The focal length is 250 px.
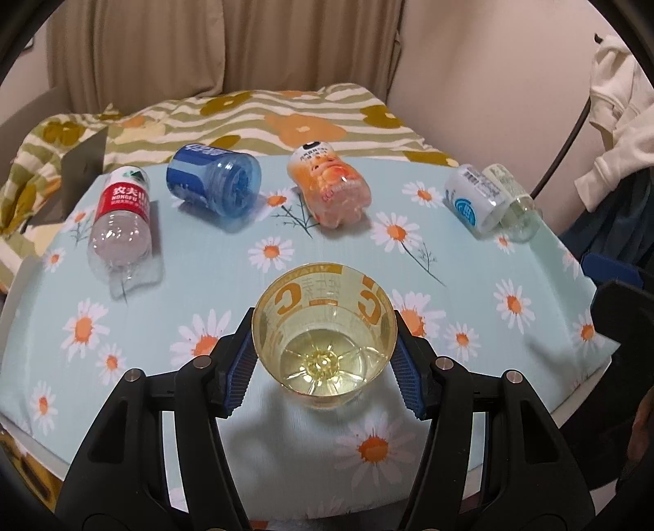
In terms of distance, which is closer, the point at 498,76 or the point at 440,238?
the point at 440,238

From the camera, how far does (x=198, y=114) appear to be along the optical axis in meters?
0.904

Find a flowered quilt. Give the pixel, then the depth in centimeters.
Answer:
(286, 119), 84.0 centimeters

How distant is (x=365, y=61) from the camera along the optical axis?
1183 mm

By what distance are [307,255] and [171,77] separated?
146.1 cm

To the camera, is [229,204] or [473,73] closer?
[229,204]

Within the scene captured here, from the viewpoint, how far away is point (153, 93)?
984mm

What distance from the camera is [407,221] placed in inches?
10.70

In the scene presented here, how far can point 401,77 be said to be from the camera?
1.119 m

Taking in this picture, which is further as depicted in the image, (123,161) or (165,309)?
(123,161)

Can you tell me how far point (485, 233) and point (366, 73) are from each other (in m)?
1.420

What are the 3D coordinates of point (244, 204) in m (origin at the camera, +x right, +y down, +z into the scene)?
(-0.081, -0.046, 0.240)

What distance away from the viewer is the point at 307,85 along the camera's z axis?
128.4cm

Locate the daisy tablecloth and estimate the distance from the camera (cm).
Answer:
[123, 327], 15.0 cm

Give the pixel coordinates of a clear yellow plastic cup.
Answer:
[324, 335]

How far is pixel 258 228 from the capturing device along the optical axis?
23.8 cm

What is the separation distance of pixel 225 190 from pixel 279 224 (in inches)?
2.50

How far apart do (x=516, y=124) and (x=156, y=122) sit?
1.380 meters

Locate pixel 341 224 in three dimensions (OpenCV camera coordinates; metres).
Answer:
(0.016, -0.026, 0.251)

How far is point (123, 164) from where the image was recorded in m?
0.627
